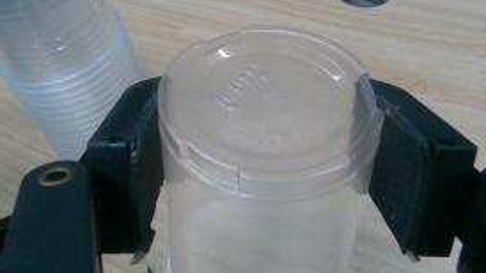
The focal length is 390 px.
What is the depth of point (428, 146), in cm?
7.0
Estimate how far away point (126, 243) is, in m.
0.076
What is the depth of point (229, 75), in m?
0.095
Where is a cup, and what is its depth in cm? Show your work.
Position in the image: (272, 117)
Edge pixels: (165, 165), (371, 165)
Size in the image = 371 − 165 = 206 px
Actual size ≈ 4.4 cm
Distance = focal length × actual size ÷ size in the image = 390 × 4.4 ÷ 206 = 8.3 cm
